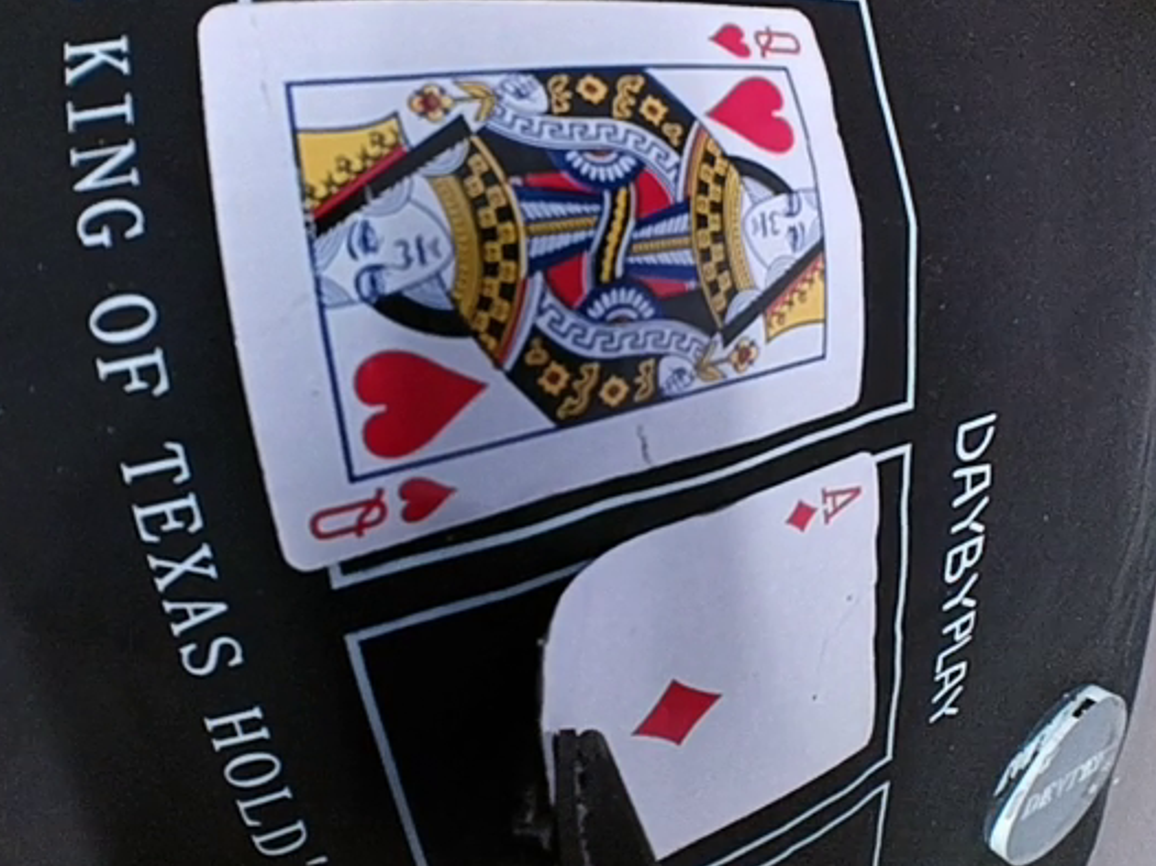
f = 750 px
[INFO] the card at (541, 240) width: 2 in
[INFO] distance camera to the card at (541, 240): 3 in
